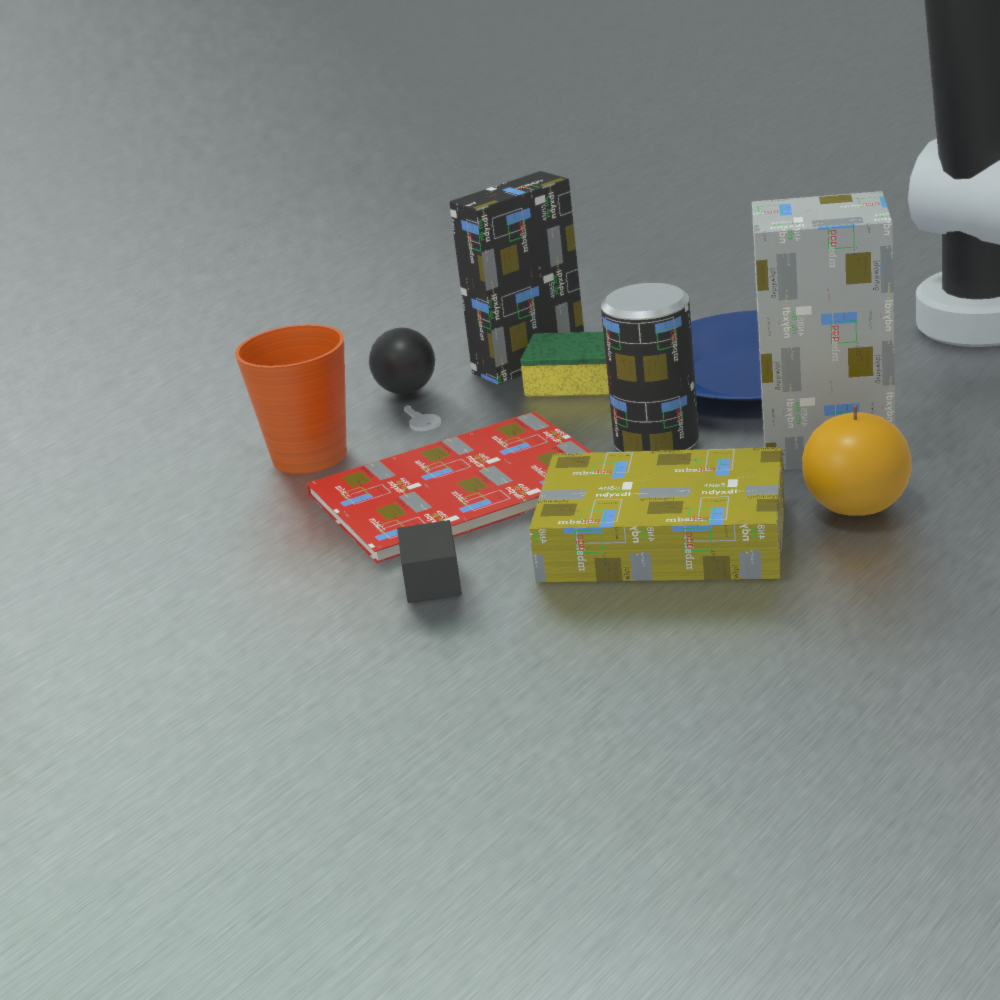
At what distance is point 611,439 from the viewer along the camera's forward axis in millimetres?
1391

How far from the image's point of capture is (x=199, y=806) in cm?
101.9

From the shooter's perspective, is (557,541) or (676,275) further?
(676,275)

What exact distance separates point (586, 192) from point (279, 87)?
0.782m

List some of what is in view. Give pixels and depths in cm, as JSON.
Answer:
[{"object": "can", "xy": [650, 368], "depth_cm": 131.0}]

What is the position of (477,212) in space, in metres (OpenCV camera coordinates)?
(-0.018, -0.234, 1.442)

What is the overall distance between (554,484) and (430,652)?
0.551ft

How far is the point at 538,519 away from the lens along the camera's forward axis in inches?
46.96

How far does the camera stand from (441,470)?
135.3 cm

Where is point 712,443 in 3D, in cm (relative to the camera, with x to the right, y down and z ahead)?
(16.4, -4.4, 136.4)

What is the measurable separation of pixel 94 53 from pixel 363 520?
74.61 inches

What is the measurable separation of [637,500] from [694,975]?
1.372 feet

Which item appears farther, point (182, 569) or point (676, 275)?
point (676, 275)

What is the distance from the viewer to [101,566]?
1.298 m

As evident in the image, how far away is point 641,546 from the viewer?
46.30 inches

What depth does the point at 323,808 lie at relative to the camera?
1.003 m

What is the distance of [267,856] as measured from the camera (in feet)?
3.183

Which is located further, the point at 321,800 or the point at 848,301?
the point at 848,301
